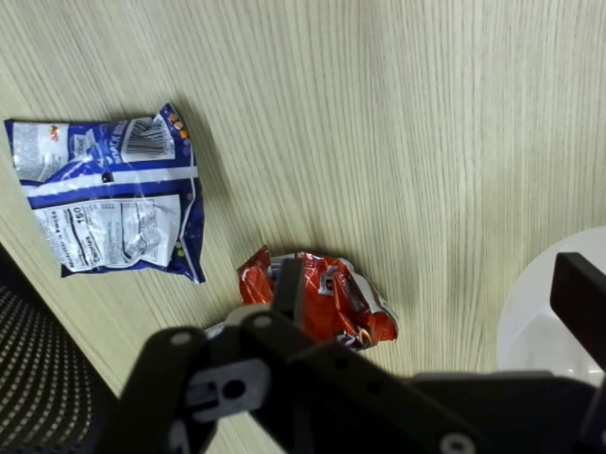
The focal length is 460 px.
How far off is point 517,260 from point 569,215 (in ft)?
0.19

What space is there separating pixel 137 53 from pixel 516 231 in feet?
1.03

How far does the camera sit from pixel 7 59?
327mm

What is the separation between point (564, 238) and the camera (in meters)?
0.37

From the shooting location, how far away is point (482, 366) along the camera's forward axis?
1.533 feet

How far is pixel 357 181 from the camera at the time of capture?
354 mm

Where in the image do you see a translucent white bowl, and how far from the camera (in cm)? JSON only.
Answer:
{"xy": [524, 315], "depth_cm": 31.4}

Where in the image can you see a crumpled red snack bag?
(332, 309)

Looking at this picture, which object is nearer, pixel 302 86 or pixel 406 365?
pixel 302 86

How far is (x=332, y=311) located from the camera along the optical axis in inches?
14.89

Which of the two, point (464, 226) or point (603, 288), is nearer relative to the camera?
point (603, 288)

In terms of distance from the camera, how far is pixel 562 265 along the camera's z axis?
0.14 m

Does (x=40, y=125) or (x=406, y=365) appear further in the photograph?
(x=406, y=365)

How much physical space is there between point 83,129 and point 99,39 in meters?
0.06

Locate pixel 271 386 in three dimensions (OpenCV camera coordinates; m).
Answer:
(-0.007, 0.037, 0.109)

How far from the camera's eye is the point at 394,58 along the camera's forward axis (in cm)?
29.8

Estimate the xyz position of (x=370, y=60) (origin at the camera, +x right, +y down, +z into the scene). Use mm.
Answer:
(45, -110, 300)

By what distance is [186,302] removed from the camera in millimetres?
449

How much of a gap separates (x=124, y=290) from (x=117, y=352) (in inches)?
3.73
